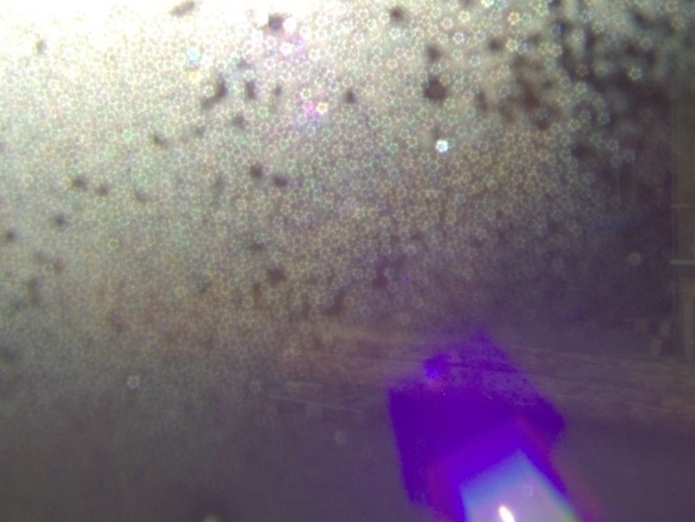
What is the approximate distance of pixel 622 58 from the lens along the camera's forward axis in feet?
68.6

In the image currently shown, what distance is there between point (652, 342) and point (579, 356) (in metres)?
1.12

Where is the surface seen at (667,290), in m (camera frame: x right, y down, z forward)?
(3.19, 0.27, 9.70)

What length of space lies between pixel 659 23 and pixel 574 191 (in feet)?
23.5

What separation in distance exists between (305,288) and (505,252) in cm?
229

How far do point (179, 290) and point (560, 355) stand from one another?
498 cm

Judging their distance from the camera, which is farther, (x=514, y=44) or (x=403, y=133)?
(x=514, y=44)

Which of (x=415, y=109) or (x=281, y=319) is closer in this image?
(x=281, y=319)

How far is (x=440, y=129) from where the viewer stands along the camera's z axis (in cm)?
1286

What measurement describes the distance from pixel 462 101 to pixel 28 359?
5435 millimetres

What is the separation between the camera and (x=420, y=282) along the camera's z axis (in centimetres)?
932

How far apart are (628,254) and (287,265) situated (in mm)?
3572

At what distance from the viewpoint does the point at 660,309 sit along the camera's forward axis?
380 inches

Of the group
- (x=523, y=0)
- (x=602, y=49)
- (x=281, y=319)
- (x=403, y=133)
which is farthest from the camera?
(x=602, y=49)

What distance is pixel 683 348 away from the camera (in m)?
8.13

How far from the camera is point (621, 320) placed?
9626 millimetres

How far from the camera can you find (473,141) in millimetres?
10771

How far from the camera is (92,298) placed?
1123 centimetres

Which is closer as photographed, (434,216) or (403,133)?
(434,216)

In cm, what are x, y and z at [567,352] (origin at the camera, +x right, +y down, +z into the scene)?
(193, 76, 859)

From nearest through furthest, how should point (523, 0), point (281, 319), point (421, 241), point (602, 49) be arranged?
1. point (421, 241)
2. point (281, 319)
3. point (523, 0)
4. point (602, 49)

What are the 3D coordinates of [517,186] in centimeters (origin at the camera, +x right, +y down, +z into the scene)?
(196, -83, 1114)

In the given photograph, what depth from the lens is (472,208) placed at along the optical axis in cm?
1023
